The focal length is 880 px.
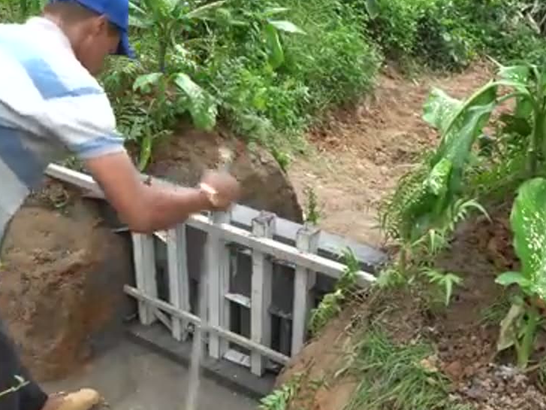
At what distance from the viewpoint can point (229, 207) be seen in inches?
120

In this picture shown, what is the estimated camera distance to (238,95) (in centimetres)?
370

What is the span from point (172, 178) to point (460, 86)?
166 inches

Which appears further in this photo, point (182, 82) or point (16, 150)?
point (182, 82)

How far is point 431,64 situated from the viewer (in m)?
7.37

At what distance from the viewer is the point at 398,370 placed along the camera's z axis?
2.52 meters

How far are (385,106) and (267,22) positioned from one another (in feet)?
7.90

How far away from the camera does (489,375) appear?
249 cm

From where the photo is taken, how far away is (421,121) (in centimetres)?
650

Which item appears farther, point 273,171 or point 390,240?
point 273,171

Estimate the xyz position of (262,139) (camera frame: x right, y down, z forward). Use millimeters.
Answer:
(-44, -275, 3703)

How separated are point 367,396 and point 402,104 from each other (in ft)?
14.7

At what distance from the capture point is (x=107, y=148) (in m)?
2.14

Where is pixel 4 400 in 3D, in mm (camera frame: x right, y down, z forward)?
(-760, 552, 2471)

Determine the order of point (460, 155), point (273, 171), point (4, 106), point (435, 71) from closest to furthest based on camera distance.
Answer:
point (4, 106) → point (460, 155) → point (273, 171) → point (435, 71)

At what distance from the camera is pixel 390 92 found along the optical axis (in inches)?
267

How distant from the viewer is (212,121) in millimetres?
3468

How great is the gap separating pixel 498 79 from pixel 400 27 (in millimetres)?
4663

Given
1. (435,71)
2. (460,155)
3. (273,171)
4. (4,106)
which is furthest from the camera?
(435,71)

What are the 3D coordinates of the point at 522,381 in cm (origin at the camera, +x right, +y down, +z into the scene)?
(70, 50, 246)

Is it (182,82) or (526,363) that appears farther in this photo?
(182,82)

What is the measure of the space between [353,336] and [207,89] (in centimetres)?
144

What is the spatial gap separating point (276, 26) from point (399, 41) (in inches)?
124
